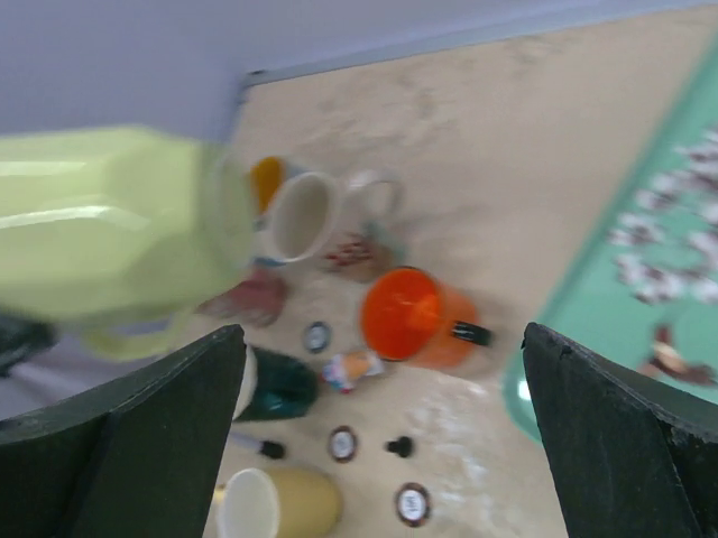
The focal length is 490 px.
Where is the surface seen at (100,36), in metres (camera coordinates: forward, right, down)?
(0.743, -0.384, -0.346)

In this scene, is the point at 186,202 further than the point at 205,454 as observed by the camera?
Yes

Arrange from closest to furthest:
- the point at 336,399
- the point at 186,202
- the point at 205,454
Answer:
the point at 205,454, the point at 186,202, the point at 336,399

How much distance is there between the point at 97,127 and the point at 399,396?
60.8 centimetres

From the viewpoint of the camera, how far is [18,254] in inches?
6.60

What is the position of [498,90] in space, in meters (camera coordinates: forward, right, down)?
(0.537, 0.156, -0.200)

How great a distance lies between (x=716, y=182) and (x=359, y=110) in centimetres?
43.9

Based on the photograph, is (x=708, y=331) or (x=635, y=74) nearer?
(x=708, y=331)

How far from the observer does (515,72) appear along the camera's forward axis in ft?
1.742

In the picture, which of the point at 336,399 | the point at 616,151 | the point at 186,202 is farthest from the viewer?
the point at 336,399

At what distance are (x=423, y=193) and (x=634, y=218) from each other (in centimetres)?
23.0

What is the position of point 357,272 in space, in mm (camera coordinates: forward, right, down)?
(526, -1, 4)

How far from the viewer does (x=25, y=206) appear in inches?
6.50

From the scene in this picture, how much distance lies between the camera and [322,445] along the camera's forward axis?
550 mm

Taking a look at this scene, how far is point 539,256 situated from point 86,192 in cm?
39.0

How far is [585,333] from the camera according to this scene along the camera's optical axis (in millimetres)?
404

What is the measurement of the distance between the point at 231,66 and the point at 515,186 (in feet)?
2.078

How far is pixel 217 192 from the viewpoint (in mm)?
177

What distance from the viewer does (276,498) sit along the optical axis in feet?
1.438

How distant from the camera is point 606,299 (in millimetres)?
402

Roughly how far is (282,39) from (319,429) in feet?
1.933

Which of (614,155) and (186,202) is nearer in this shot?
(186,202)

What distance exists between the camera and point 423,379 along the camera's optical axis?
495 mm
